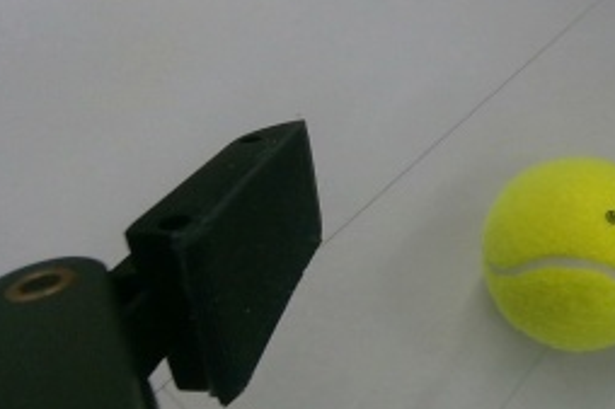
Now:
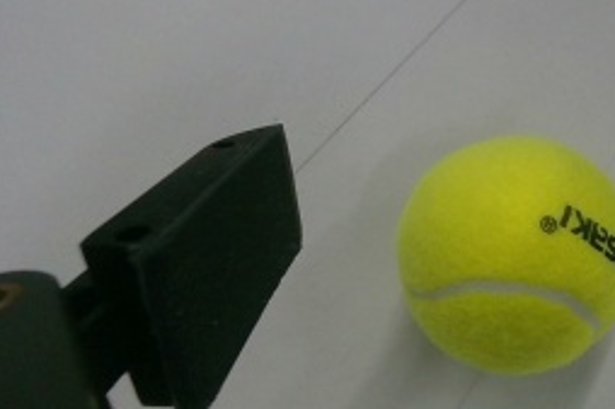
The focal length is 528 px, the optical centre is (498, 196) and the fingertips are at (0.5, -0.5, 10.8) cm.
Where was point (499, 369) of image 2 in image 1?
[563, 341]
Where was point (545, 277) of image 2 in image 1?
[608, 256]
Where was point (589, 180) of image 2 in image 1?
out of view
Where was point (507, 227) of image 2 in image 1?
[580, 216]
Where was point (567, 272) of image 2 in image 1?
out of view
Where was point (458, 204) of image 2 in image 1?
[541, 199]
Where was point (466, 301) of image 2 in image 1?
[543, 273]
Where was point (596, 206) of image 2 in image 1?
out of view
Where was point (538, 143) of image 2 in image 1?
[603, 161]
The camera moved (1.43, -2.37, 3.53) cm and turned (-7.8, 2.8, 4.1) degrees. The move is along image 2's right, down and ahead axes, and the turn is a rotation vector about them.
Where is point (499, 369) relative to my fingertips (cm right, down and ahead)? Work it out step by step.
In image 1: (563, 341)
Lens distortion: small
Corrected for the turn = (563, 341) rotated by (7.8, -2.8, -4.1) degrees = (543, 262)
Disparity in y = 262 - 369 = -107 px
Pixels from centre = 262 - 196 = 66 px
Depth = (focal length × move down - pixels from centre × move ahead) / disparity = (528 × (-2.37) - 66 × 3.53) / (-107) = (-1251.36 - 232.98) / (-107) = -1484.34 / (-107) = 13.9 cm
Right of the camera = (x - centre x) × depth / focal length = (499 - 498) × 13.9 / 528 = 0.0 cm
Down from the camera = (y - centre y) × depth / focal length = (369 - 196) × 13.9 / 528 = 4.6 cm
Offset = (right, down, depth) - fingertips = (0.0, 4.6, 13.9) - (0.5, -0.5, 10.8) = (-0.5, 5.1, 3.1) cm
If I closed now, would that point be between the fingertips? no
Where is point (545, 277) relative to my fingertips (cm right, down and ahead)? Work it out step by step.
In image 1: (608, 256)
Lens distortion: small
Corrected for the turn = (608, 256) rotated by (7.8, -2.8, -4.1) degrees = (582, 177)
Disparity in y = 177 - 277 = -100 px
Pixels from centre = 177 - 196 = -19 px
Depth = (focal length × move down - pixels from centre × move ahead) / disparity = (528 × (-2.37) - (-19) × 3.53) / (-100) = (-1251.36 - (-67.07)) / (-100) = -1184.29 / (-100) = 11.8 cm
Right of the camera = (x - centre x) × depth / focal length = (545 - 498) × 11.8 / 528 = 1.1 cm
Down from the camera = (y - centre y) × depth / focal length = (277 - 196) × 11.8 / 528 = 1.8 cm
Offset = (right, down, depth) - fingertips = (1.1, 1.8, 11.8) - (0.5, -0.5, 10.8) = (0.6, 2.3, 1.0) cm
If I closed now, would that point be between the fingertips? no
